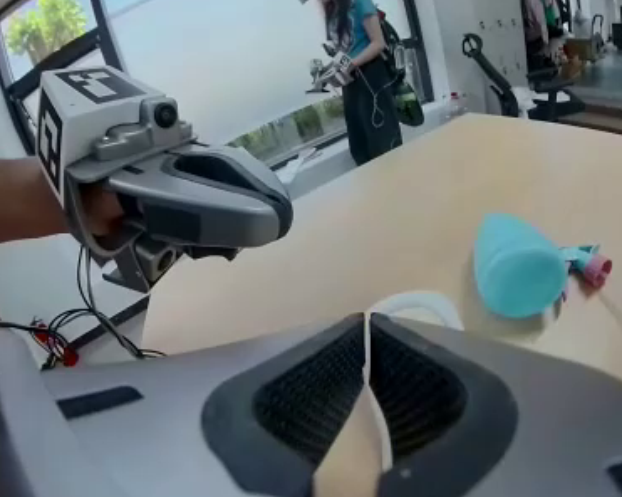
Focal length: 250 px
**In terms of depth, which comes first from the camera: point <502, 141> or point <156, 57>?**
Point <502, 141>.

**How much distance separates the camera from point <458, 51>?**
Roughly 1.524 m.

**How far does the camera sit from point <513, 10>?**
Roughly 1.191 m.

